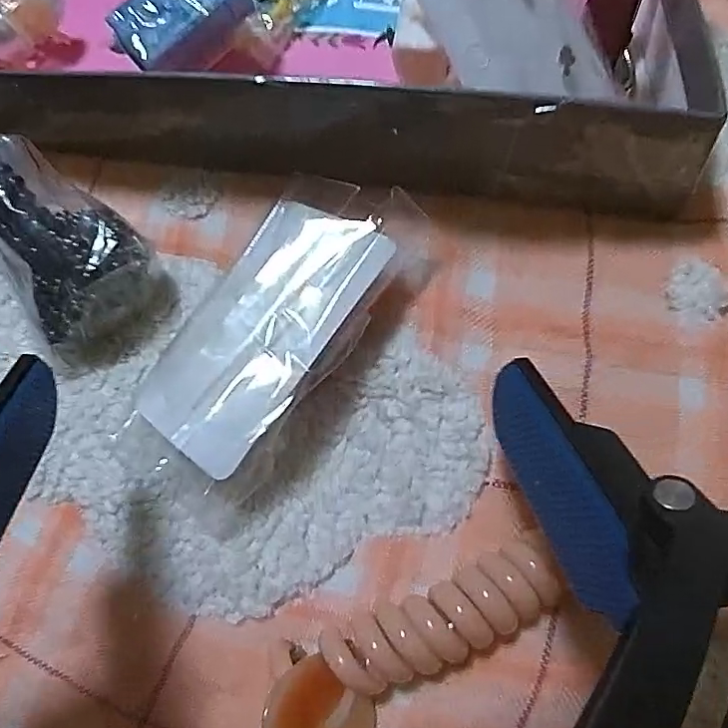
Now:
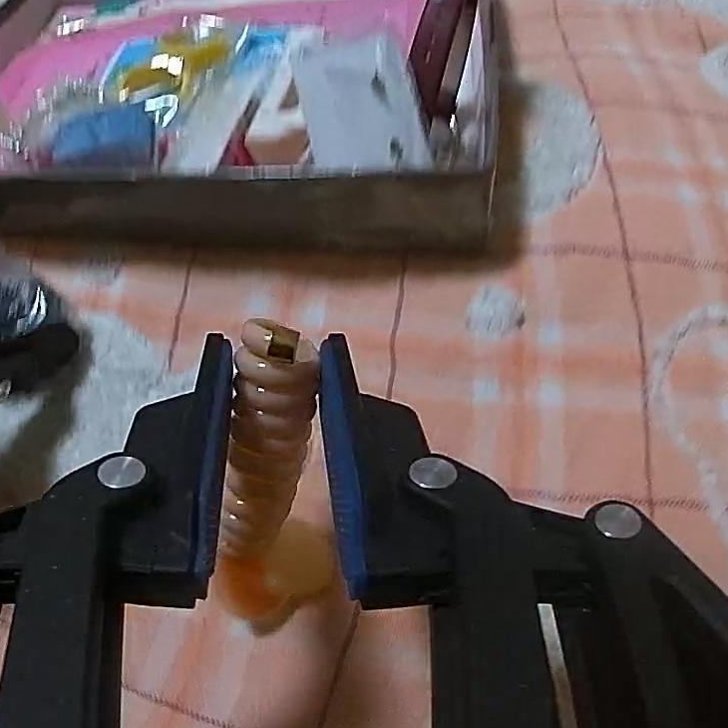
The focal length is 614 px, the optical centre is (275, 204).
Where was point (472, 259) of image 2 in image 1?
[664, 225]
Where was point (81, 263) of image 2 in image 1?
[159, 195]
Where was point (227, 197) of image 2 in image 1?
[385, 119]
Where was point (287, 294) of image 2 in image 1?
[445, 250]
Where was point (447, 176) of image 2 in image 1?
[677, 120]
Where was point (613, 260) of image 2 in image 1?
out of view
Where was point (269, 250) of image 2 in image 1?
[418, 191]
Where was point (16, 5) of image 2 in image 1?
out of view
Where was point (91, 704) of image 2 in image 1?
on the gripper
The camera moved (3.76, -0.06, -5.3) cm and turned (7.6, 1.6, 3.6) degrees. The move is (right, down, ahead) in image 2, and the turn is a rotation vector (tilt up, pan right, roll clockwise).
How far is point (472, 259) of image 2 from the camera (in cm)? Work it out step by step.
In image 1: (664, 225)
Lens distortion: too large to triangulate
Depth by eye: about 19.5 cm
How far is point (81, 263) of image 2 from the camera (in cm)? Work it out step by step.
In image 1: (159, 195)
Lens distortion: too large to triangulate
Depth by eye: about 23.8 cm
